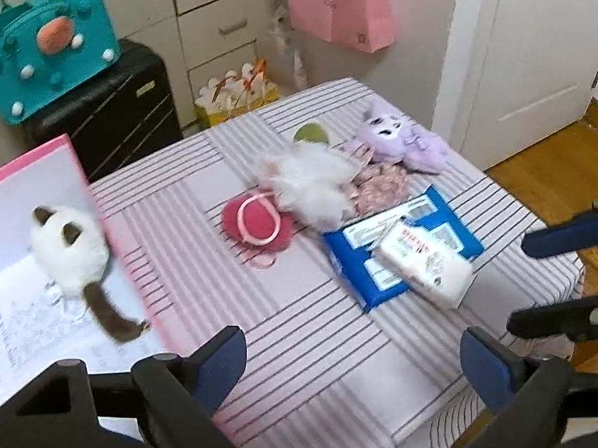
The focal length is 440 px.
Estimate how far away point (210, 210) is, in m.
0.41
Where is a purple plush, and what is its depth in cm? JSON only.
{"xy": [397, 138], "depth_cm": 44.3}
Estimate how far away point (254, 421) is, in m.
0.29
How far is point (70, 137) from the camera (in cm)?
76.6
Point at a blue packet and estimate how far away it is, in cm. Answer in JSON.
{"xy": [355, 268], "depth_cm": 36.1}
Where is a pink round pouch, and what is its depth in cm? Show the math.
Location: (254, 223)
Endpoints: (232, 198), (281, 251)
Span in pixels = sqrt((281 - 232)^2 + (251 - 198)^2) = 72 px
Real span ≈ 6.4 cm
Depth = focal length * real span / span in pixels = 440 * 6.4 / 72 = 39.1 cm
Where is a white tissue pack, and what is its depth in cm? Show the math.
Location: (427, 264)
Endpoints: (385, 231), (465, 294)
Span in pixels = sqrt((465 - 385)^2 + (294 - 231)^2) = 102 px
Real span ≈ 8.3 cm
Depth = focal length * real span / span in pixels = 440 * 8.3 / 102 = 35.8 cm
